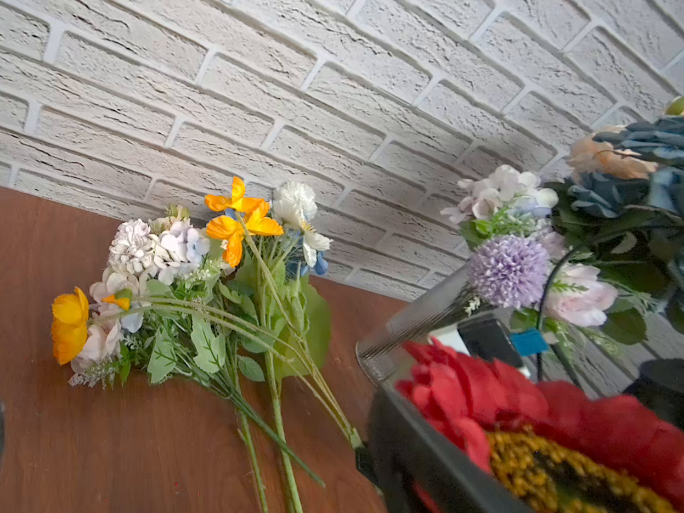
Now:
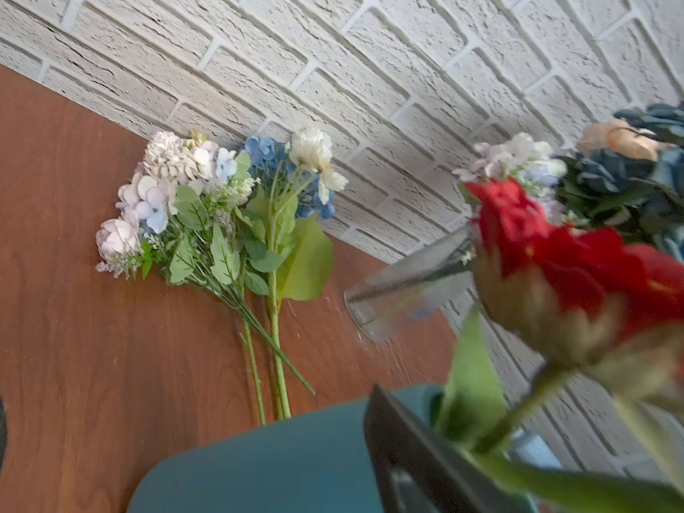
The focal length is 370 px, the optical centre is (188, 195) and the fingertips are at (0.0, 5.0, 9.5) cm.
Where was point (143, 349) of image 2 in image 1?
[132, 474]
